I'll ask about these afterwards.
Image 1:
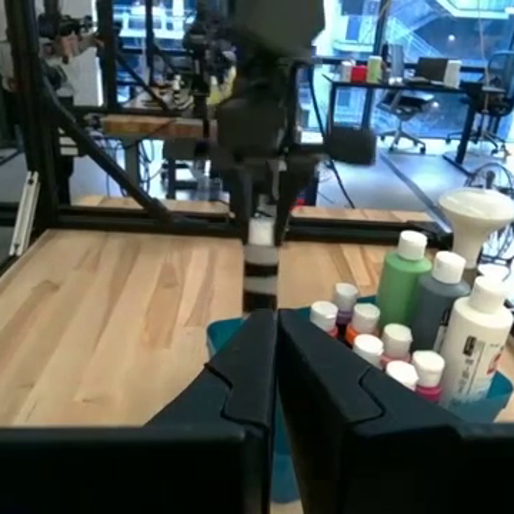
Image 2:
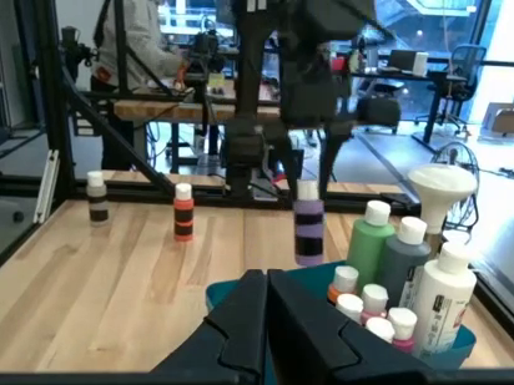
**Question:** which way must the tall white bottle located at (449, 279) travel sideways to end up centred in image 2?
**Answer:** left

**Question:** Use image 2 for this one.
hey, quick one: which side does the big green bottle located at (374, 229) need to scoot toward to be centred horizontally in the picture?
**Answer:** left

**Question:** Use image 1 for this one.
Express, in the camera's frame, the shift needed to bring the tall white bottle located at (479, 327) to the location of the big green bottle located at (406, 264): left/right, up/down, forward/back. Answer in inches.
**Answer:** left: 1.2 / up: 2.0 / forward: 3.4

